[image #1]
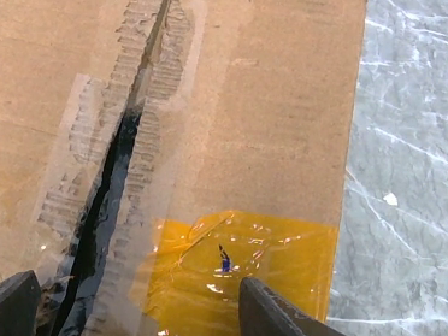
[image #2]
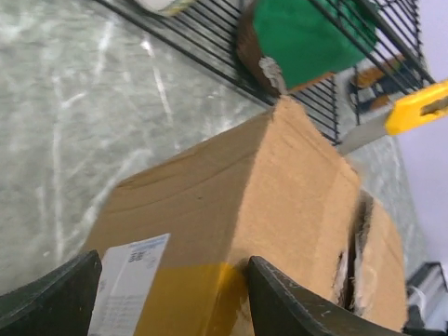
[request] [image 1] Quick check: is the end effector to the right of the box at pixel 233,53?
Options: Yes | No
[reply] No
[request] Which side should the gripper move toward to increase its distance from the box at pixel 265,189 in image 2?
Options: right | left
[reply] left
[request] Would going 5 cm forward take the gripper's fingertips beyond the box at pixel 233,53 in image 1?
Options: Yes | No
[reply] No
